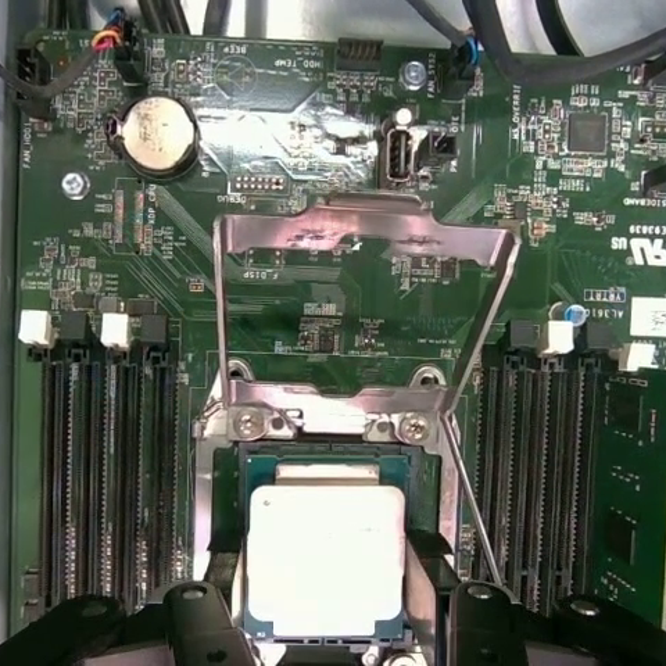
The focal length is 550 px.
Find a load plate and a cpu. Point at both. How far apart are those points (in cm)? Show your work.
Load plate: at (358, 229), depth ≈ 15.9 cm
Cpu: at (326, 557), depth ≈ 14.9 cm
Difference across the image ≈ 9.2 cm
Depth difference = 15.9 - 14.9 = 1.0 cm
Total distance = √(difference across the image² + depth difference²) = √(9.2² + 1.0²) = 9.3 cm
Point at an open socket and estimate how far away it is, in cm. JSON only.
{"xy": [330, 418], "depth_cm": 15.6}
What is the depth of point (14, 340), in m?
0.156
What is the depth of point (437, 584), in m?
0.110
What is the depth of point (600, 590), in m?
0.155
